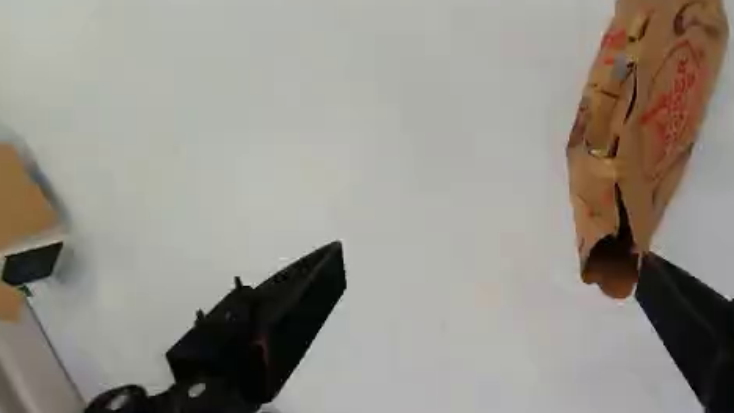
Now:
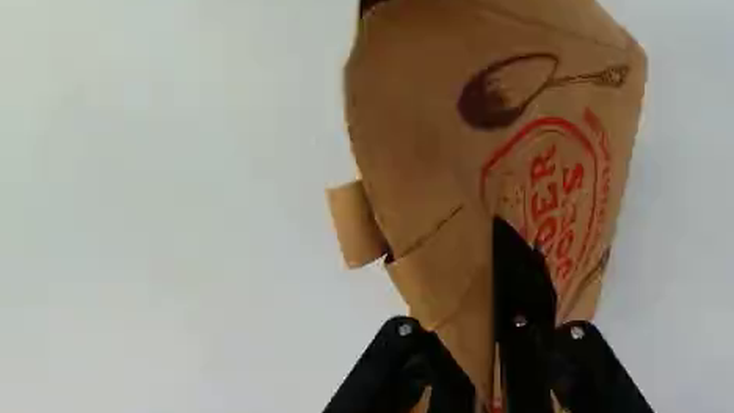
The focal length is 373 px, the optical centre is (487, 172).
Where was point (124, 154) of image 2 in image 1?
[349, 6]
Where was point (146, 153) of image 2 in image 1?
[367, 5]
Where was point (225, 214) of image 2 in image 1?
[432, 58]
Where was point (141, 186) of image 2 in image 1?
[366, 33]
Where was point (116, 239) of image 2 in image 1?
[350, 74]
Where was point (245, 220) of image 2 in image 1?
[448, 63]
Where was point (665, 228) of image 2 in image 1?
out of view
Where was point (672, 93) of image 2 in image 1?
out of view
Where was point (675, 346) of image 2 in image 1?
out of view
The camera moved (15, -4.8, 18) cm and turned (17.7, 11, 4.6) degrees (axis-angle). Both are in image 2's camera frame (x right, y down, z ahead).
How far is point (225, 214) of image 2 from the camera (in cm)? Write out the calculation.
Match in image 1: (432, 58)
Lens distortion: small
Corrected for the turn = (432, 58) rotated by (-17.7, -11, -4.6) degrees = (355, 182)
Disparity in x = 355 - 225 = 130 px
Pixels from centre = 355 - 487 = -132 px
Depth = (focal length * move right - pixels from centre * move ahead) / disparity = (373 * 15 - (-132) * 18) / 130 = (5595 - (-2376)) / 130 = 7971 / 130 = 61.3 cm
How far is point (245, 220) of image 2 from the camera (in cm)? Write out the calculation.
Match in image 1: (448, 63)
Lens distortion: small
Corrected for the turn = (448, 63) rotated by (-17.7, -11, -4.6) degrees = (372, 186)
Disparity in x = 372 - 245 = 127 px
Pixels from centre = 372 - 487 = -115 px
Depth = (focal length * move right - pixels from centre * move ahead) / disparity = (373 * 15 - (-115) * 18) / 127 = (5595 - (-2070)) / 127 = 7665 / 127 = 60.4 cm
